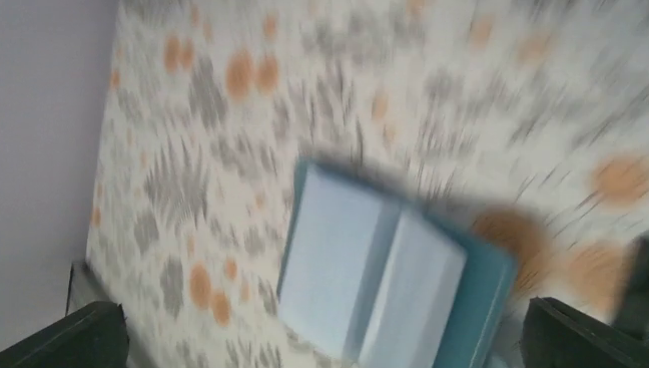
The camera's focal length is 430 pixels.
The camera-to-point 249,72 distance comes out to 35.4 centimetres.
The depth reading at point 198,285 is 40.2 centimetres.
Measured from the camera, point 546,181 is 18.7 centimetres away.
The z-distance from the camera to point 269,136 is 33.1 centimetres.
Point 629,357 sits 6.7 centimetres from the camera.
